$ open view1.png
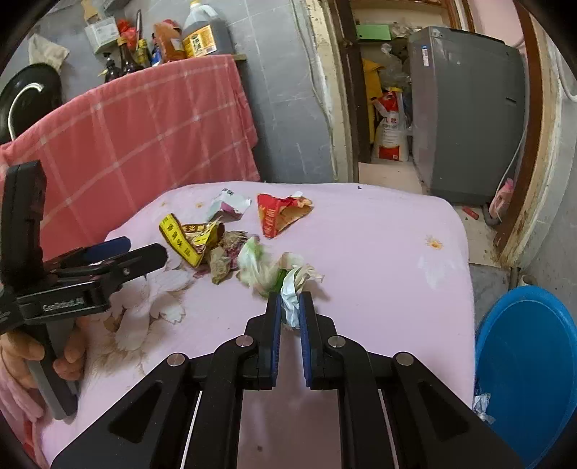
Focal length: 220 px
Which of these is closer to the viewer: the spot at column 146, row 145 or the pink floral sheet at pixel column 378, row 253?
The pink floral sheet at pixel column 378, row 253.
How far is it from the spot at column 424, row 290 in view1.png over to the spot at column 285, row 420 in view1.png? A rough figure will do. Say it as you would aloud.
Eleven centimetres.
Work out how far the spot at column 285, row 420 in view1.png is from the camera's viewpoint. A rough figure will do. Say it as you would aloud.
Eight centimetres.
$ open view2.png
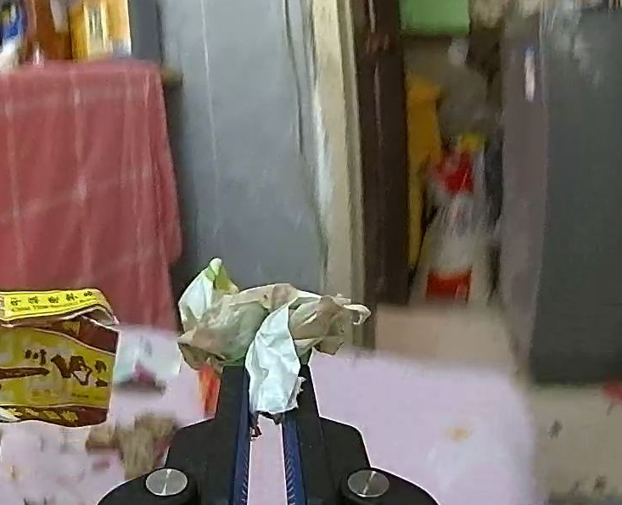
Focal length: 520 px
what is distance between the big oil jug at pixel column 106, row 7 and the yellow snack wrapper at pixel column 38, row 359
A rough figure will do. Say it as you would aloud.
Sixty-six centimetres.
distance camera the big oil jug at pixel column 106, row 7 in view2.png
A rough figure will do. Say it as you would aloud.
Sixty-six centimetres.
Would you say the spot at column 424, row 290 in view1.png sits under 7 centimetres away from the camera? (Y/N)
N.
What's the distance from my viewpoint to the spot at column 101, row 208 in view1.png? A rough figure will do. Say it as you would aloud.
Twenty-seven centimetres.
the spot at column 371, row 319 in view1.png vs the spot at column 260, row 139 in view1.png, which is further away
The spot at column 260, row 139 in view1.png.
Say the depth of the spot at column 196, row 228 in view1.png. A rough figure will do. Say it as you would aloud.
Nineteen centimetres.
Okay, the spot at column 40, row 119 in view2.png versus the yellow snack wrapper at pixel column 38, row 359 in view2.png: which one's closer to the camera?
The yellow snack wrapper at pixel column 38, row 359 in view2.png.
